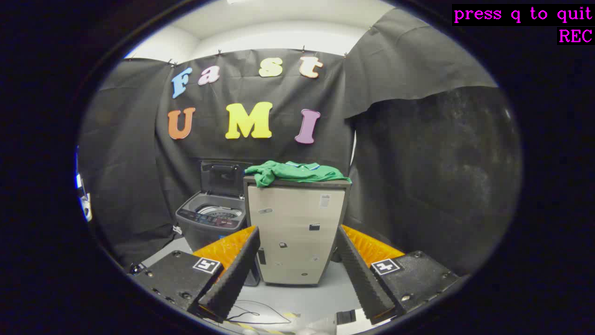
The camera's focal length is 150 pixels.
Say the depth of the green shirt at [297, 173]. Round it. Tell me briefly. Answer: Roughly 54 cm.
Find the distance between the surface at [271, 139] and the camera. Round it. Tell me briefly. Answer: Its depth is about 107 cm.
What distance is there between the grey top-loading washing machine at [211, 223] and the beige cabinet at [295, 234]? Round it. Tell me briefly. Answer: The distance is about 38 cm.
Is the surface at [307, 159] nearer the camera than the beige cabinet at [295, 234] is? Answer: no
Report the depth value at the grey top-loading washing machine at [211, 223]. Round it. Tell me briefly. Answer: 54 cm from the camera.
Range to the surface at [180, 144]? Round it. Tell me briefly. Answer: Roughly 101 cm from the viewpoint.
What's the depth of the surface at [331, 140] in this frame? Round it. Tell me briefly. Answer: Around 107 cm.
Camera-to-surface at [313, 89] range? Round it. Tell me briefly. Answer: Estimated at 99 cm.
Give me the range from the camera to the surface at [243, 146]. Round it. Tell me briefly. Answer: About 107 cm.
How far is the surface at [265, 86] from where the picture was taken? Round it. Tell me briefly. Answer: Looks like 97 cm.
